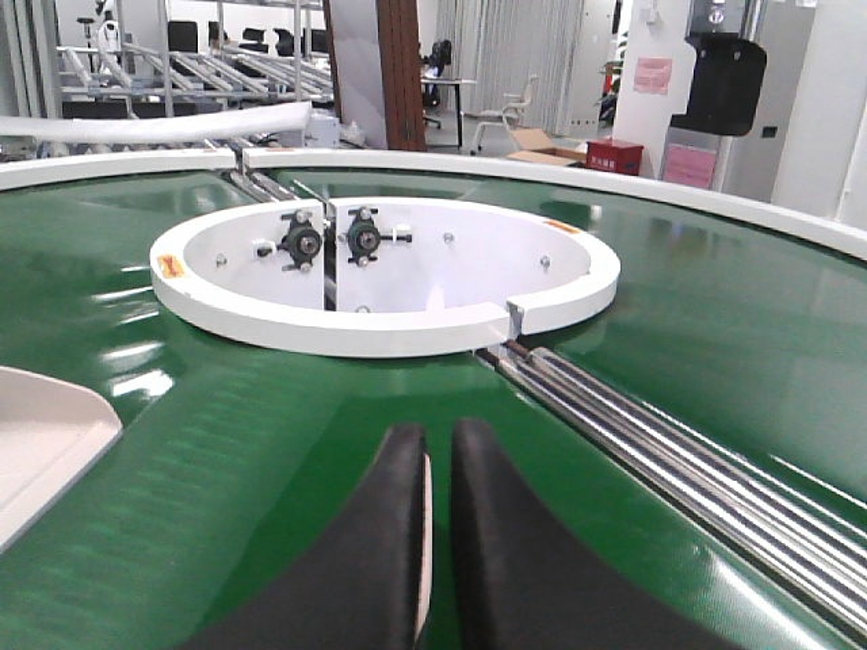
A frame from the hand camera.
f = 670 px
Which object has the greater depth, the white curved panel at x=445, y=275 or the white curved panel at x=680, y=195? white curved panel at x=680, y=195
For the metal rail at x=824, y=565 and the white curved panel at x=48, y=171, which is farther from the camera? white curved panel
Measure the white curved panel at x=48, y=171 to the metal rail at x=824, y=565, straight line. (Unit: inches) 54.4
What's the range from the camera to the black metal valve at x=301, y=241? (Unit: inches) 43.8
